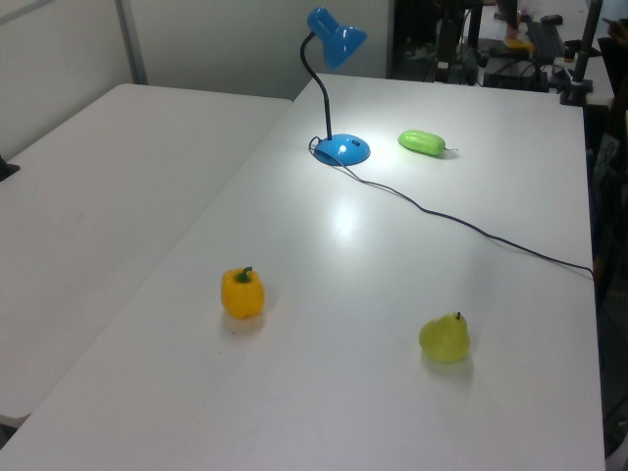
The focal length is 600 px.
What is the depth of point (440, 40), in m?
0.955
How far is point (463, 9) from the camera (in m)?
0.955
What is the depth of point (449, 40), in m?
0.951
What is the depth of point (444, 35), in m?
0.950
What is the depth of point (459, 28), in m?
0.981
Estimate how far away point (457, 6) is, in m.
0.951
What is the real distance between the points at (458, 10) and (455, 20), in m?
0.015
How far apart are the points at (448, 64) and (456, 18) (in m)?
0.073
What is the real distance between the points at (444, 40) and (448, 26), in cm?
2.1
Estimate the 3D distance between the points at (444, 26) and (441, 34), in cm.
1.3
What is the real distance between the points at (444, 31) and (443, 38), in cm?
1.0
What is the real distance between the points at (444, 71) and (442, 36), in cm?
6.2
